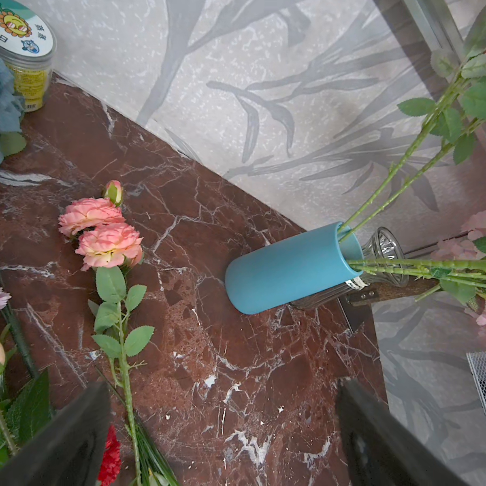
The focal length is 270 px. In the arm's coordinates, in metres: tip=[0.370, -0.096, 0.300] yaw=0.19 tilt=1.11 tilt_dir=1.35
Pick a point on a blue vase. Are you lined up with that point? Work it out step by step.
Blue vase: pixel (290, 270)
Going straight down, the gripper lands at: (56, 396)
Offset right in the image ~ 0.232 m
Offset up in the image ~ 0.147 m
Image right, in the arm's axes = (cos(yaw), sin(yaw)) = (cos(0.19), sin(0.19)) = (0.982, 0.189)
Image up, in the arm's axes = (-sin(yaw), cos(yaw)) = (-0.189, 0.982)
Move = offset right * image right + offset up * image up = 0.232 * (0.982, 0.189) + 0.147 * (-0.189, 0.982) = (0.200, 0.188) m
Target = tip + move = (0.370, -0.096) + (0.200, 0.188) = (0.570, 0.092) m
Length of the move = sqrt(0.200**2 + 0.188**2) = 0.274 m
Lined up (within 0.02 m)? 0.274 >= 0.02, so no
